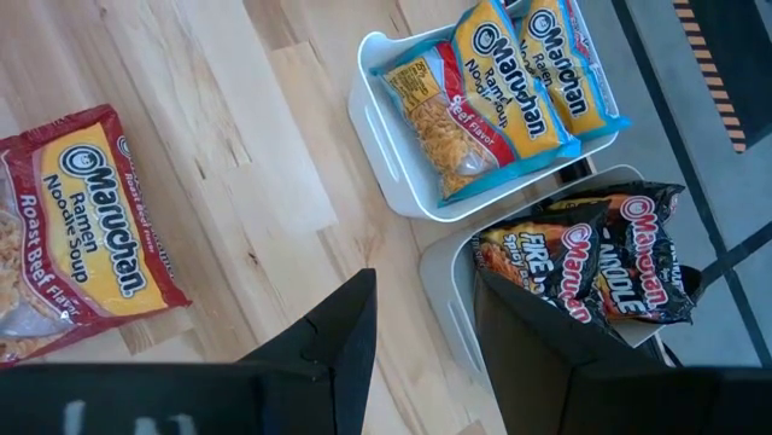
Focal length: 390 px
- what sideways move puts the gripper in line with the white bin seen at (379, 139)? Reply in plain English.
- 2.0 cm left or so.
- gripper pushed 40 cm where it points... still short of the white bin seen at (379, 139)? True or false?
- false
